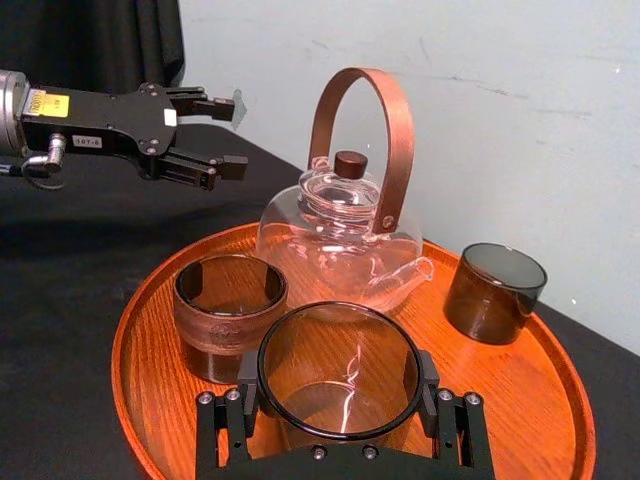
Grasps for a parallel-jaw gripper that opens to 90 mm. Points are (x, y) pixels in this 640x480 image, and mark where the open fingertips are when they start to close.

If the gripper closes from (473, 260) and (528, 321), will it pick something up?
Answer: No

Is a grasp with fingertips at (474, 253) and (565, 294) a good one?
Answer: No

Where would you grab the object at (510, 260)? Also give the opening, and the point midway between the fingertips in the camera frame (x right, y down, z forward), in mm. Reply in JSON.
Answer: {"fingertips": [[441, 274], [547, 315]], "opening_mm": 88, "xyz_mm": [143, 40, 330]}

